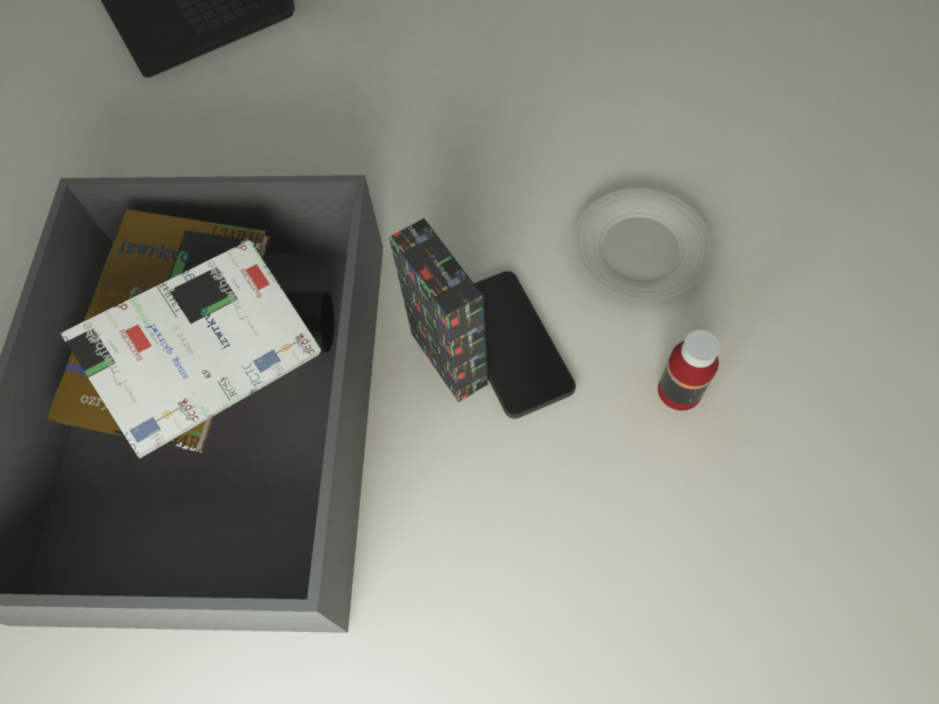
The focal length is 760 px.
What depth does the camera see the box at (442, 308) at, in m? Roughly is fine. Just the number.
0.60
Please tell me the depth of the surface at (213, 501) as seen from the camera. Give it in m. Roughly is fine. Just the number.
0.71
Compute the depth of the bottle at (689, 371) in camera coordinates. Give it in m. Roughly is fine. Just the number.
0.67
